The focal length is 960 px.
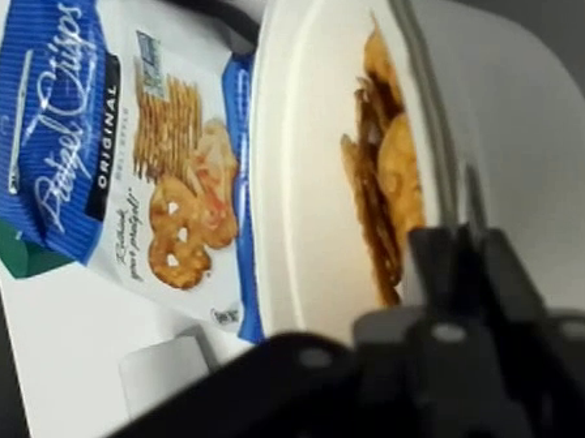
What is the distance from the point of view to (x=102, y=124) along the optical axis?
408 millimetres

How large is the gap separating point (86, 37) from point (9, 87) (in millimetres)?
52

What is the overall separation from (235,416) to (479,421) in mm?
27

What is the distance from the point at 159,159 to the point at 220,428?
0.931ft

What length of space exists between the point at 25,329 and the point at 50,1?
0.866 feet

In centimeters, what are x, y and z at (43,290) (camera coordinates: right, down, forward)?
(-14.7, 4.2, 56.4)

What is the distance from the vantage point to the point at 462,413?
4.07 inches

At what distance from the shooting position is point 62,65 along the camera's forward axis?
406mm

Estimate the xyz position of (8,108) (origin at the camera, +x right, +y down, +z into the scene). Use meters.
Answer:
(-0.128, -0.050, 0.427)

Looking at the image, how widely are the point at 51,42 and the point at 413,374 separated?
1.059 feet

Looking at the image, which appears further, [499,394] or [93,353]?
[93,353]

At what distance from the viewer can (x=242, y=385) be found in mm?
115

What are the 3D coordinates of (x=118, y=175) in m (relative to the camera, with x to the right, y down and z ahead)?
(-0.074, -0.019, 0.406)

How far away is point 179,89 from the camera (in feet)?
1.166

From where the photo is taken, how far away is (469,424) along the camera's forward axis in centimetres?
10.1

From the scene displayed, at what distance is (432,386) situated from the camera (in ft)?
0.367

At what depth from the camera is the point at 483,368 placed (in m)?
0.119

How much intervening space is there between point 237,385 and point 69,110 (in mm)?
319

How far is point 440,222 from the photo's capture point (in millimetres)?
171
